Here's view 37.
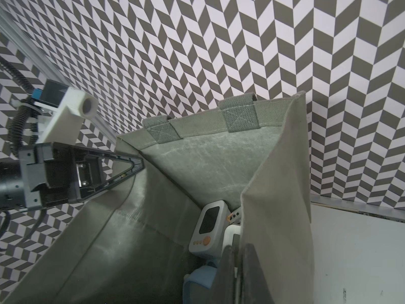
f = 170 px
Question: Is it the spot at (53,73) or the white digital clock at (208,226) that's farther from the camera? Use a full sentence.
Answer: Looking at the spot at (53,73) and the white digital clock at (208,226), the one further back is the spot at (53,73).

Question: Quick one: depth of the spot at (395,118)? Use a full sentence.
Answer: Along the camera's viewing axis, the spot at (395,118) is 21.4 centimeters out.

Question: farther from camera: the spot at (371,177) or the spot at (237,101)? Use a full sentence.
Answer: Of the spot at (371,177) and the spot at (237,101), the more distant from the viewpoint is the spot at (371,177).

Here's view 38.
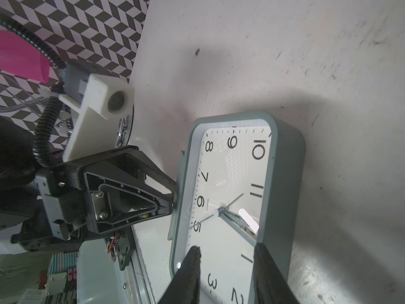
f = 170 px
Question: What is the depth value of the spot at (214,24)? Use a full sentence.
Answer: The spot at (214,24) lies at roughly 23.0 centimeters from the camera.

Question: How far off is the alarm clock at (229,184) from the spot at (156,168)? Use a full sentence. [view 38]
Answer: The straight-line distance between the spot at (156,168) and the alarm clock at (229,184) is 8.9 centimeters.

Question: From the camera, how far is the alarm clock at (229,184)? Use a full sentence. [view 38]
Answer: Judging by eye, the alarm clock at (229,184) is 14.0 centimeters from the camera.

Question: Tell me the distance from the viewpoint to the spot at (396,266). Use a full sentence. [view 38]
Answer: The spot at (396,266) is at a depth of 7.9 centimeters.

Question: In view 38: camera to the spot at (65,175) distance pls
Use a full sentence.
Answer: The depth of the spot at (65,175) is 16.2 centimeters.

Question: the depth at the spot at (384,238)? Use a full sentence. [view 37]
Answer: Looking through the camera, the spot at (384,238) is about 29.3 centimeters away.

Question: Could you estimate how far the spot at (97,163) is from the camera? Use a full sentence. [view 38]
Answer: The camera is separated from the spot at (97,163) by 16.4 centimeters.

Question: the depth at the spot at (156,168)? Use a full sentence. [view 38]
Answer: From the lens, the spot at (156,168) is about 19.0 centimeters away.

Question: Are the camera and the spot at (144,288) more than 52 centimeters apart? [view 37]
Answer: nope

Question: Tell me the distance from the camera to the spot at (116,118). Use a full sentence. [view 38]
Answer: The spot at (116,118) sits 16.4 centimeters from the camera.

